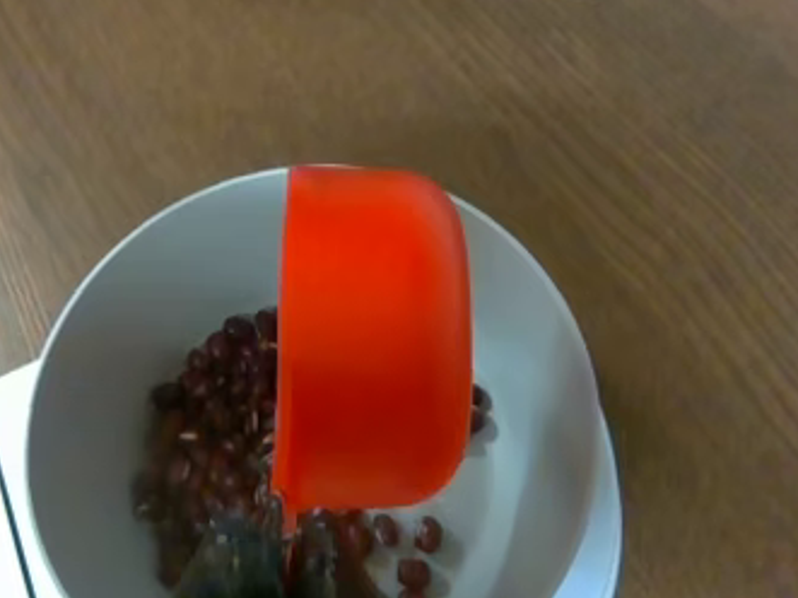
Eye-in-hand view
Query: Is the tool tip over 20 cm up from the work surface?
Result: No
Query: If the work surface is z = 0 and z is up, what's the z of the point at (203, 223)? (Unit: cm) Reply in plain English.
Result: Its height is 8.2 cm.
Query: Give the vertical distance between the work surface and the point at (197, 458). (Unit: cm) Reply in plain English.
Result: It's 5.2 cm up.
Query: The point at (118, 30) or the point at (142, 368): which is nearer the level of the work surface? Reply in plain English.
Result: It's the point at (118, 30).
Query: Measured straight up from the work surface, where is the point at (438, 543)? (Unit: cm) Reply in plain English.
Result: It's 4.5 cm up.
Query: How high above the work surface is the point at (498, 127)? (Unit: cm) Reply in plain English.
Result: It's 0.0 cm up.
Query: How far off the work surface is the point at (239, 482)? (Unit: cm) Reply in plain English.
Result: Its height is 5.0 cm.
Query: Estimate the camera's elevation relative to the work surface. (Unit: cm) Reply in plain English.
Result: The camera is at 24.4 cm.
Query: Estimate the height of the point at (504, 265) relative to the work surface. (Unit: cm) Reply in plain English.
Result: Its height is 8.2 cm.
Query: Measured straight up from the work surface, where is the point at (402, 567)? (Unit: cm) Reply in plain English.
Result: Its height is 4.6 cm.
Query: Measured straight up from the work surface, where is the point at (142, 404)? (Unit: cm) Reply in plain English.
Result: Its height is 6.0 cm.
